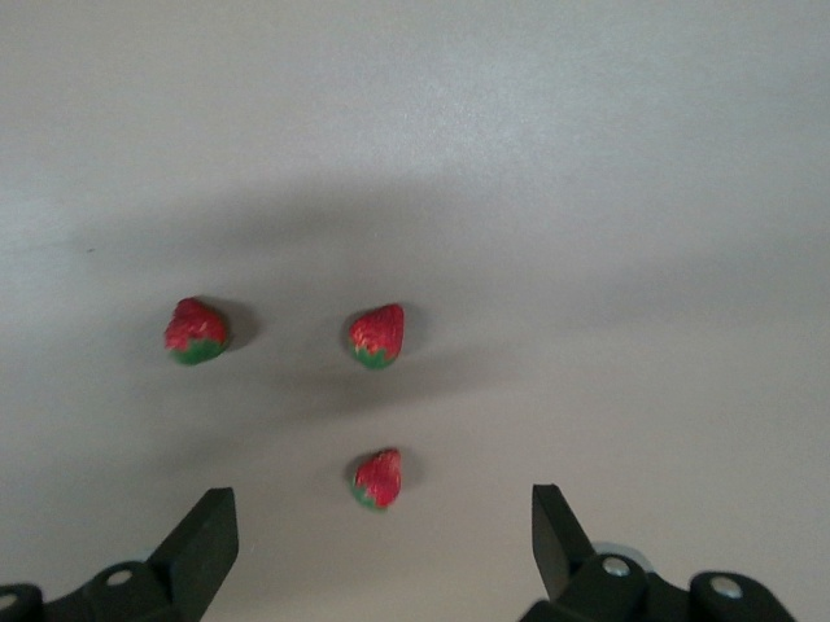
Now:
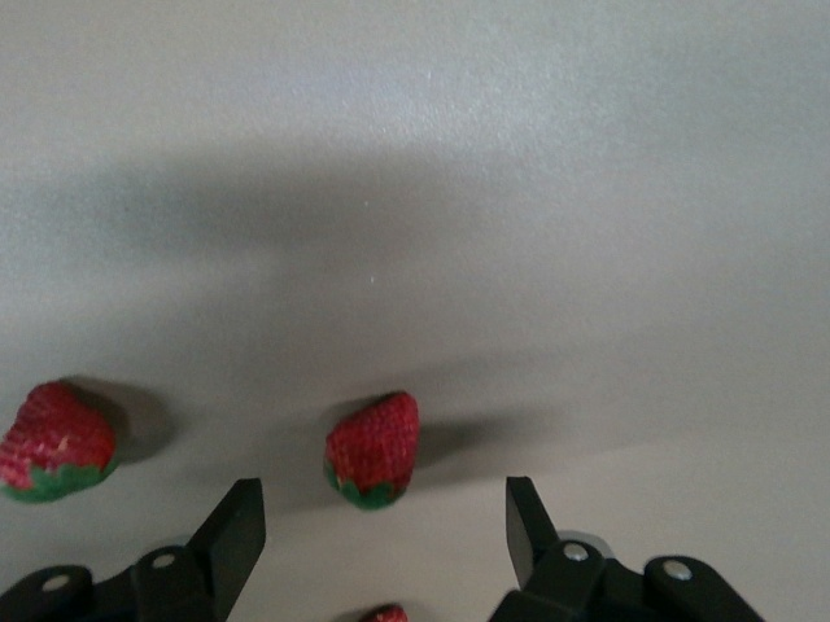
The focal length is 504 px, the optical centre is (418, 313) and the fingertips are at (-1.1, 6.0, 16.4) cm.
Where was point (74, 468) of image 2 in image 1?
[209, 341]
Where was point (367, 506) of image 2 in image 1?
[372, 367]
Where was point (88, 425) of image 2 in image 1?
[214, 319]
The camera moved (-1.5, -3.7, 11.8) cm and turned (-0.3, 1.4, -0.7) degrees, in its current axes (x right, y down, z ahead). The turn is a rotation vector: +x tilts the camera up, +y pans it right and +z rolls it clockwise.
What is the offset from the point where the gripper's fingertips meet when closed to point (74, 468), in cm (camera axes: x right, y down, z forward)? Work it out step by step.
Match in image 1: (209, 341)
Lens distortion: small
With the camera's turn undone = (209, 341) rotated by (0.3, -1.4, 0.7) degrees = (194, 336)
Disparity in y = 336 - 468 = -132 px
Pixels from centre = 336 - 313 = 23 px
Depth = (focal length * move down - pixels from centre * move ahead) / disparity = (504 * (-3.7) - 23 * 11.8) / (-132) = (-1864.8 - 271.4) / (-132) = -2136.2 / (-132) = 16.2 cm
Right of the camera = (x - centre x) * depth / focal length = (74 - 418) * 16.2 / 504 = -11.1 cm
Down from the camera = (y - centre y) * depth / focal length = (468 - 313) * 16.2 / 504 = 5.0 cm
From the fingertips = (right, down, depth) - fingertips = (-11.1, 5.0, 16.2) - (-1.1, 6.0, 16.4) = (-10.0, -1.0, -0.2) cm
Between the fingers? no
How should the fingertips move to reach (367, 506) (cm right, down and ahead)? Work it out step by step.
Match in image 1: (372, 367)
Lens distortion: small
With the camera's turn undone = (372, 367) rotated by (0.3, -1.4, 0.7) degrees = (359, 364)
Disparity in y = 364 - 506 = -142 px
Pixels from centre = 364 - 313 = 51 px
Depth = (focal length * move down - pixels from centre * move ahead) / disparity = (504 * (-3.7) - 51 * 11.8) / (-142) = (-1864.8 - 601.8) / (-142) = -2466.6 / (-142) = 17.4 cm
Right of the camera = (x - centre x) * depth / focal length = (367 - 418) * 17.4 / 504 = -1.8 cm
Down from the camera = (y - centre y) * depth / focal length = (506 - 313) * 17.4 / 504 = 6.7 cm
From the fingertips = (right, down, depth) - fingertips = (-1.8, 6.7, 17.4) - (-1.1, 6.0, 16.4) = (-0.7, 0.7, 1.0) cm
Between the fingers? maybe
